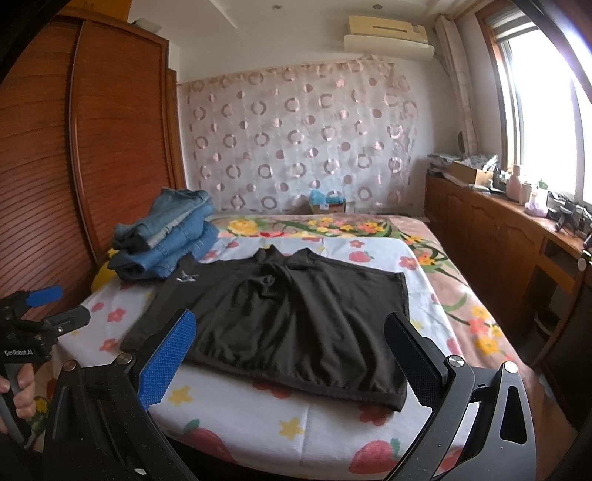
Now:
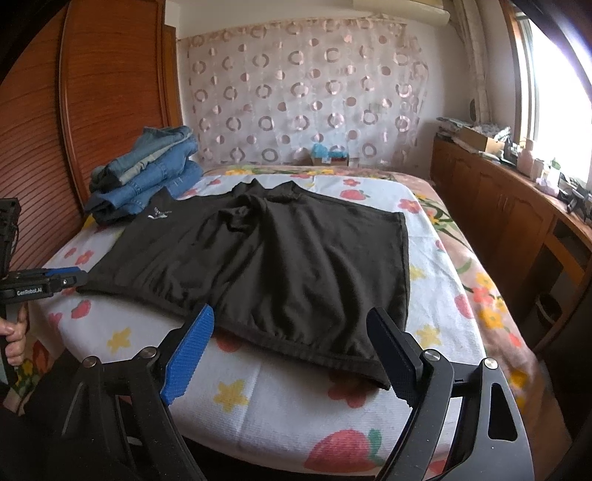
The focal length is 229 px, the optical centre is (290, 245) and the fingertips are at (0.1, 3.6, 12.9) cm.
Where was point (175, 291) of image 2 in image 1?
[226, 353]
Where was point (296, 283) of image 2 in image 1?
[327, 343]
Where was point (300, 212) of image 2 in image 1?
[319, 279]
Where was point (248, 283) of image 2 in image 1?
[289, 345]
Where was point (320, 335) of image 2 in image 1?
[350, 380]
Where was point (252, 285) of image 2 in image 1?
[293, 346]
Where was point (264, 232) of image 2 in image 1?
[293, 301]
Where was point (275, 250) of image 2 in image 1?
[306, 317]
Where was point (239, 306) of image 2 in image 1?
[286, 364]
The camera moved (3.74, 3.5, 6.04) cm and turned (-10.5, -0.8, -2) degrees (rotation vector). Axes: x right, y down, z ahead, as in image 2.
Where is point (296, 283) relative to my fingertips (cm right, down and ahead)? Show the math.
Same point in image 1: (327, 343)
Lens distortion: too large to triangulate
Estimated depth ≈ 19.5 cm
Right of the camera = (x - centre x) · depth / focal length = (296 - 290) · 19.5 / 229 = 0.5 cm
Down from the camera = (y - centre y) · depth / focal length = (283 - 245) · 19.5 / 229 = 3.2 cm
From the fingertips = (right, down, depth) - fingertips = (0.5, 3.2, 19.5) - (0.1, 3.6, 12.9) = (0.4, -0.4, 6.6) cm
Between the fingers? no
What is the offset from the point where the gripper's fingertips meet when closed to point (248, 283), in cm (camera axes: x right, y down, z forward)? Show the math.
Same point in image 1: (289, 345)
Lens distortion: small
With the camera's turn undone = (289, 345) rotated by (10.5, 0.8, 2) degrees = (290, 298)
Shift in x = 290 - 248 = 42 px
Pixels from centre = 290 - 290 = 0 px
Depth = (focal length · move right - pixels from centre · move ahead) / shift = (229 · 3.74 - 0 · 6.04) / 42 = (856.46 - 0) / 42 = 856.46 / 42 = 20.4 cm
Right of the camera = (x - centre x) · depth / focal length = (248 - 290) · 20.4 / 229 = -3.7 cm
Down from the camera = (y - centre y) · depth / focal length = (283 - 245) · 20.4 / 229 = 3.4 cm
From the fingertips = (right, down, depth) - fingertips = (-3.7, 3.4, 20.4) - (0.1, 3.6, 12.9) = (-3.8, -0.2, 7.5) cm
Between the fingers? no
